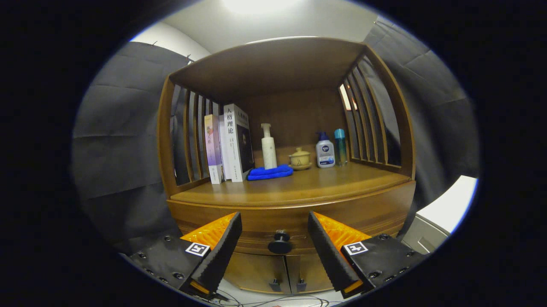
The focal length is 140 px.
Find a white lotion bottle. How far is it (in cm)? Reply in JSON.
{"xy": [325, 150], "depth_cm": 45.5}
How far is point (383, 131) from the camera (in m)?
0.268
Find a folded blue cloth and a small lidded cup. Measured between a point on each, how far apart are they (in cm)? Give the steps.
Folded blue cloth: at (270, 172), depth ≈ 40.0 cm
Small lidded cup: at (300, 159), depth ≈ 46.3 cm
Offset in the image plane ≈ 10.6 cm
Depth offset = 46.3 − 40.0 = 6.3 cm
Distance = √(offset in the image plane² + depth offset²) = √(10.6² + 6.3²) = 12.3 cm
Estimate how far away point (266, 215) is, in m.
0.207
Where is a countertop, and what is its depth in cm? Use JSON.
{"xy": [333, 181], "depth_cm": 28.6}
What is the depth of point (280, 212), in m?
0.204
